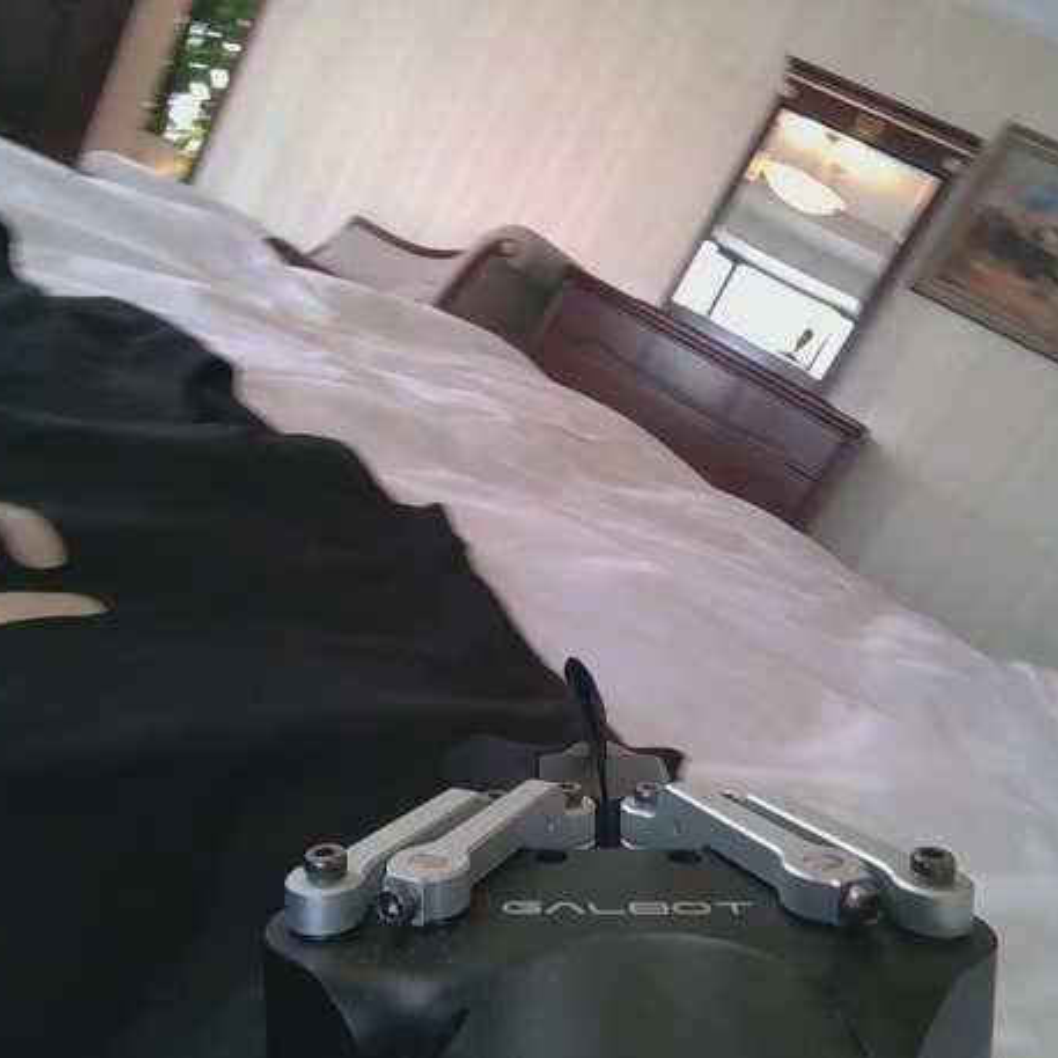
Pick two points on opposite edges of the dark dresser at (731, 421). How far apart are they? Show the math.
True size ≈ 110.0 cm
Edges: (545, 321), (833, 476)
Apparent size = √((833 - 545)² + (476 - 321)²) = 327 px
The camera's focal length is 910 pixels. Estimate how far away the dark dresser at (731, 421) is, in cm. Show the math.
Depth = focal length × true size / apparent size = 910 × 110.0 / 327 = 306.1 cm
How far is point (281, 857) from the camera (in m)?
0.214
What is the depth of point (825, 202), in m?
3.187
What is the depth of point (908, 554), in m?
3.211
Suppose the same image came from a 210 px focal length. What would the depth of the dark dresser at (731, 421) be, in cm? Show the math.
Depth = focal length × true size / apparent size = 210 × 110.0 / 327 = 70.6 cm
